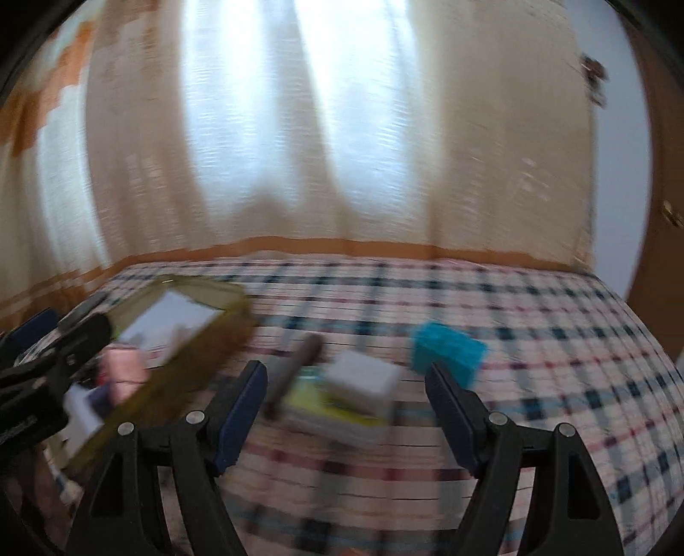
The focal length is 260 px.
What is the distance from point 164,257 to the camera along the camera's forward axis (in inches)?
21.39

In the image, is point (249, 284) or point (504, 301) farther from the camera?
point (249, 284)

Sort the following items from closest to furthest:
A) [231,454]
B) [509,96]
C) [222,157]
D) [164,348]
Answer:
[231,454]
[164,348]
[509,96]
[222,157]

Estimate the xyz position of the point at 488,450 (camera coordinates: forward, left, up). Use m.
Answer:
(0.058, -0.042, -0.045)

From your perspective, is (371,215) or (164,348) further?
(371,215)

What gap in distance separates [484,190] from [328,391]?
376 millimetres

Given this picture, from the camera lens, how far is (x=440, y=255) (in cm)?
43.7

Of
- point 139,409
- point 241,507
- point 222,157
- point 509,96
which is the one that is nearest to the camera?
point 241,507

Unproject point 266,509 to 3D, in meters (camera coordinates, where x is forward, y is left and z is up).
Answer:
(0.126, 0.053, -0.144)

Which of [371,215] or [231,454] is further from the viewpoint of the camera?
[371,215]

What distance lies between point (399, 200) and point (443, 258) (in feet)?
0.422

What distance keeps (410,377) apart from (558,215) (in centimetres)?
39.9

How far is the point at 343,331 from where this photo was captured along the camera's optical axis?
0.964ft

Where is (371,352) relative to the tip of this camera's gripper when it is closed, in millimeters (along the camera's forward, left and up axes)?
(132, -26, -22)

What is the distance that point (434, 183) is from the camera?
0.374 metres

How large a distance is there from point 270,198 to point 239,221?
0.286 ft

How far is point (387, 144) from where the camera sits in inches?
13.44

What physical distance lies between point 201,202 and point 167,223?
0.448 feet

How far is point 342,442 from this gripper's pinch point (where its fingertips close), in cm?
8.6

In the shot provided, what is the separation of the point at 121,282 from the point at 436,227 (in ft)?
2.337

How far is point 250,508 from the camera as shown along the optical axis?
12.5cm

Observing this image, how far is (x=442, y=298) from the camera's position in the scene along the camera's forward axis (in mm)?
338

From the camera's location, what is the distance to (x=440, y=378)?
3.59 inches

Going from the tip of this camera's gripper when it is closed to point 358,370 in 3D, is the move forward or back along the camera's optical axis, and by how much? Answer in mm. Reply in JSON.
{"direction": "forward", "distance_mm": 50}

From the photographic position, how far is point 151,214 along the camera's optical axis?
0.480 meters

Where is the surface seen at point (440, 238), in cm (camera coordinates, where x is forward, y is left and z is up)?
(42.3, -16.3, 9.6)

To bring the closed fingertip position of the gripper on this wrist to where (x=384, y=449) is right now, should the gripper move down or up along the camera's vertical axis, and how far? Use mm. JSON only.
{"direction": "down", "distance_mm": 78}
